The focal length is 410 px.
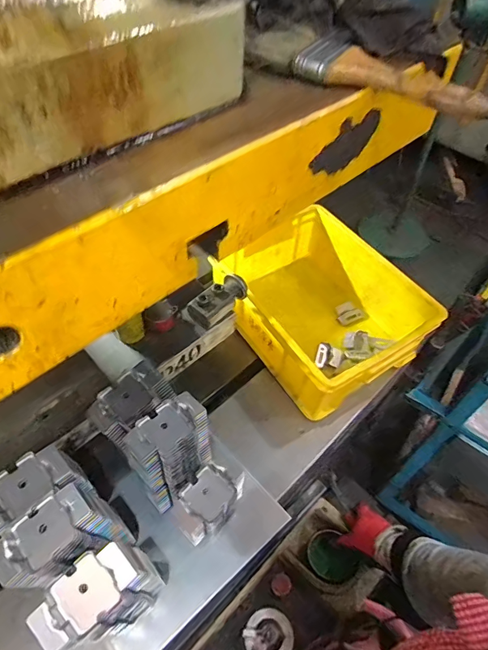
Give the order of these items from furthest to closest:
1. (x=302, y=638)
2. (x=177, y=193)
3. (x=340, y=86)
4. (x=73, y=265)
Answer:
(x=302, y=638) > (x=340, y=86) > (x=177, y=193) > (x=73, y=265)

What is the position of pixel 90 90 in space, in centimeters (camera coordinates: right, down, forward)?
(-8.6, -13.1, 23.0)

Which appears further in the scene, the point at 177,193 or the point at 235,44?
the point at 235,44

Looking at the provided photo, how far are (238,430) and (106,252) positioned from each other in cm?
46.8

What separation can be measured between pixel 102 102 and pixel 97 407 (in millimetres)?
330

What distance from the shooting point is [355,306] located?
812 mm

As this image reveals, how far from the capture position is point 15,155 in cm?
22.1

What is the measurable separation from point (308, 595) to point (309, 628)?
41 mm

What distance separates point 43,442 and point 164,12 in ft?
1.511

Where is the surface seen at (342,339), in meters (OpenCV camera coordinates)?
(0.186, 0.027, 0.772)

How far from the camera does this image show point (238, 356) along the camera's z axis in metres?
0.734

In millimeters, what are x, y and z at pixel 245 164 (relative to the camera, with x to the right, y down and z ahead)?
(1, -112, 287)

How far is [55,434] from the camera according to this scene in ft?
1.655

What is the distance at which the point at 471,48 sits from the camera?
85.77 inches

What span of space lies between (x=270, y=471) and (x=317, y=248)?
48.5 centimetres

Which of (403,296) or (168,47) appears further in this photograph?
(403,296)

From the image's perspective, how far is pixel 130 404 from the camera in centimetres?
47.4

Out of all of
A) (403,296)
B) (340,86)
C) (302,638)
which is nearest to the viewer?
(340,86)

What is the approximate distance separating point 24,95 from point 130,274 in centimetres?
10.7

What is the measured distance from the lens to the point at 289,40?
0.355m

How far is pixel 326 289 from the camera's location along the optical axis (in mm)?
837

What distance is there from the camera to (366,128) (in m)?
0.371

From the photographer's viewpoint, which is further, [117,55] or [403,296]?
[403,296]
